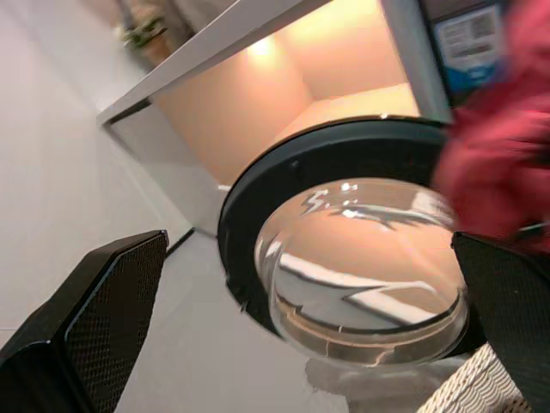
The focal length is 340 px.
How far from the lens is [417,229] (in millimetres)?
370

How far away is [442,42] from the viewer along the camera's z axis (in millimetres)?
337

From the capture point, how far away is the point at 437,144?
1.076 feet

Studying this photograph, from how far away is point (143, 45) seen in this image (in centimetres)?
126.3

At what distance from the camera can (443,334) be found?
38.6 cm

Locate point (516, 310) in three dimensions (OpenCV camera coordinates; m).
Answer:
(0.057, 0.023, 0.077)

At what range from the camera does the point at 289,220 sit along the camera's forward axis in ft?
1.313

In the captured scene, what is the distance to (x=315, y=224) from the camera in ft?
1.277

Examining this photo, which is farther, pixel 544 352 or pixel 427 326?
pixel 427 326

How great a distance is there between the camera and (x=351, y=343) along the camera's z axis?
447mm

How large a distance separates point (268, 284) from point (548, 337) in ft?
1.301

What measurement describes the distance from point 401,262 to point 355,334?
0.125m

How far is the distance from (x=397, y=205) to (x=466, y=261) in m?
0.280

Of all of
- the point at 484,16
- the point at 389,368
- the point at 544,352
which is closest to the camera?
the point at 544,352

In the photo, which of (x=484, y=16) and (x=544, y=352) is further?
(x=484, y=16)

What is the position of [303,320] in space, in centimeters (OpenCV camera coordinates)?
(4.3, 15.3, 46.0)

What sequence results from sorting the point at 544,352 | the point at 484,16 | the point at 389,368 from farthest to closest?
the point at 389,368
the point at 484,16
the point at 544,352

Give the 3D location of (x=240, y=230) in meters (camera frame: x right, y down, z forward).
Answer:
(-0.041, 0.027, 0.431)

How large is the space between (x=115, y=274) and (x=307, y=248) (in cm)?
33.1

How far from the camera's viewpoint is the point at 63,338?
0.210 ft

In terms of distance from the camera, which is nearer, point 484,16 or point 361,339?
point 484,16

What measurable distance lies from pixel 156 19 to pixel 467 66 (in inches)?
47.83

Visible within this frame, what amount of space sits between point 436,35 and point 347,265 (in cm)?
26.2
